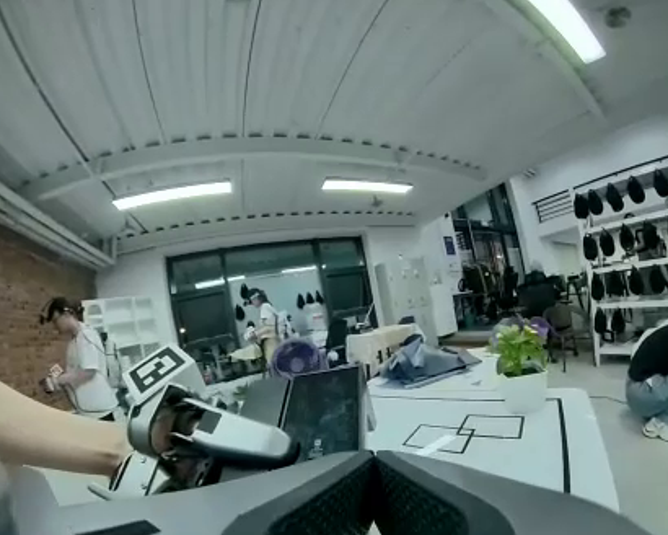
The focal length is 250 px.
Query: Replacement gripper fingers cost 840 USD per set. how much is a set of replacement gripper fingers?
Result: A set costs 840 USD.
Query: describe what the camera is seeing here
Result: A wide-angle view of a workshop-like room with a hand holding a gripper device with a black-and-white marker on it, a white table with a potted plant and a crumpled grey-blue cloth, people in the background, and shelves of dark items on the right.
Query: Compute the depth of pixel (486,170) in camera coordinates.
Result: approx. 11.4 ft
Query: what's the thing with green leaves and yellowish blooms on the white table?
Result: It's a potted plant in a white pot.
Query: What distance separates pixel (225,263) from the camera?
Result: approx. 13.6 ft
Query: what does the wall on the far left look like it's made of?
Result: It looks like brick.
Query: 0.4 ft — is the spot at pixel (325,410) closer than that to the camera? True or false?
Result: false
